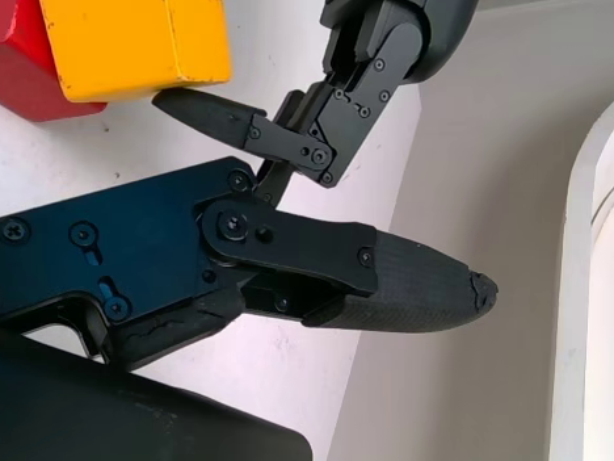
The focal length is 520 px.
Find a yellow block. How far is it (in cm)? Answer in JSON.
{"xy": [123, 45], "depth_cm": 17.7}
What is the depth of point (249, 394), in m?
0.50
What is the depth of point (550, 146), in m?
1.01
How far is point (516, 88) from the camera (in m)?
1.10
